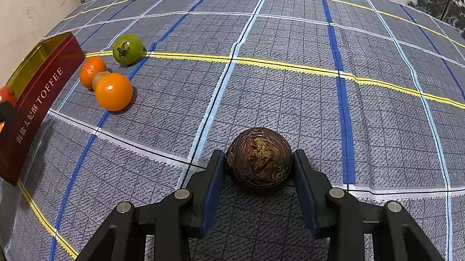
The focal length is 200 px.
Q1. the spot where the green tomato at column 127, row 48 is: what camera-relative move (left/right, up/down, forward/back) gets the dark brown fruit at column 259, row 160 there? (in mm)
A1. left: 140 / up: 89 / forward: 75

Q2. Is the width of the dark brown fruit at column 259, row 160 greater than 50 millimeters? Reply YES or NO.
A2. NO

